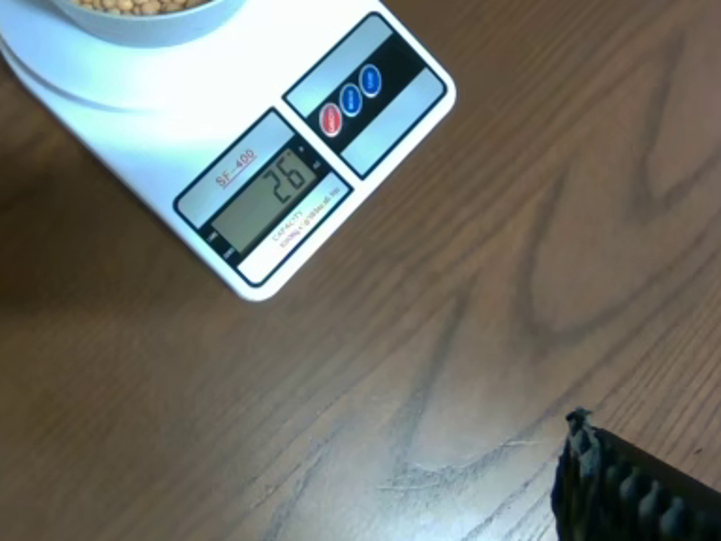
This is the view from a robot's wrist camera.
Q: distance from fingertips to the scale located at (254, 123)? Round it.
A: Something like 21 cm.
